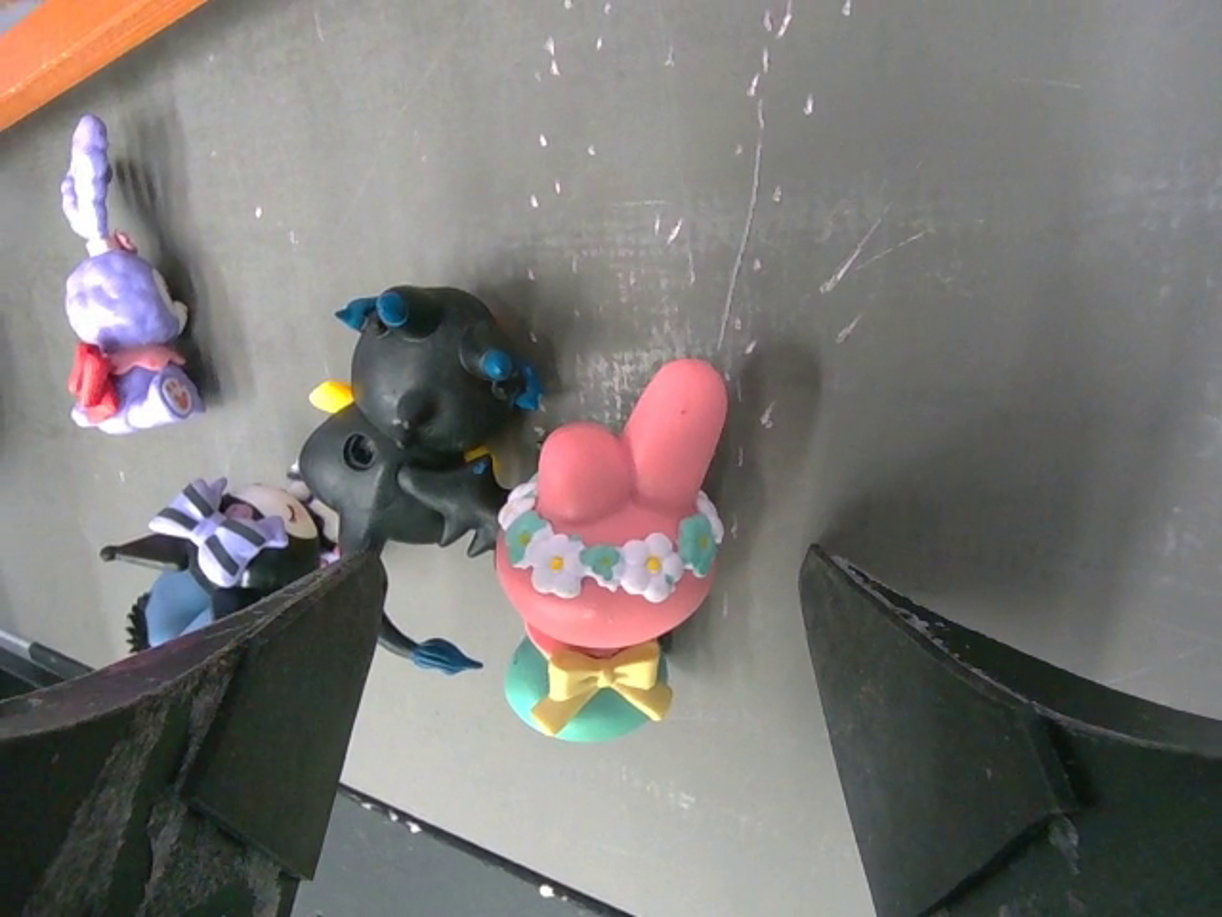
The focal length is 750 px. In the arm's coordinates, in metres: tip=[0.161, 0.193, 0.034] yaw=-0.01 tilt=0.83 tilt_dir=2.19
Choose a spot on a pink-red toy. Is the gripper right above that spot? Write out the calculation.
Pink-red toy: at (613, 533)
Going straight down, the gripper lands at: (592, 566)
Error right in the picture ≈ 0.011 m
Error up in the picture ≈ 0.011 m
Picture right, in the arm's axes = (cos(yaw), sin(yaw)) = (cos(-0.01), sin(-0.01)) = (1.000, -0.010)
Picture up, in the arm's axes = (-sin(yaw), cos(yaw)) = (0.010, 1.000)
Move = error right × picture right + error up × picture up = 0.011 × (1.000, -0.010) + 0.011 × (0.010, 1.000) = (0.011, 0.011) m
Goal = tip + move = (0.161, 0.193) + (0.011, 0.011) = (0.172, 0.204) m
Length of the move = √(0.011² + 0.011²) = 0.016 m
Lined up (within 0.02 m)? 0.016 < 0.02, so yes
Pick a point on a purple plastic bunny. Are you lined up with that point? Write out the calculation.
Purple plastic bunny: at (128, 383)
Going straight down, the gripper lands at: (592, 566)
Error right in the picture ≈ -0.165 m
Error up in the picture ≈ 0.024 m
Picture right, in the arm's axes = (cos(yaw), sin(yaw)) = (cos(-0.01), sin(-0.01)) = (1.000, -0.010)
Picture up, in the arm's axes = (-sin(yaw), cos(yaw)) = (0.010, 1.000)
Move = error right × picture right + error up × picture up = -0.165 × (1.000, -0.010) + 0.024 × (0.010, 1.000) = (-0.165, 0.026) m
Goal = tip + move = (0.161, 0.193) + (-0.165, 0.026) = (-0.004, 0.219) m
Length of the move = √((-0.165)² + 0.026²) = 0.167 m
Lined up (within 0.02 m)? 0.167 ≥ 0.02, so no
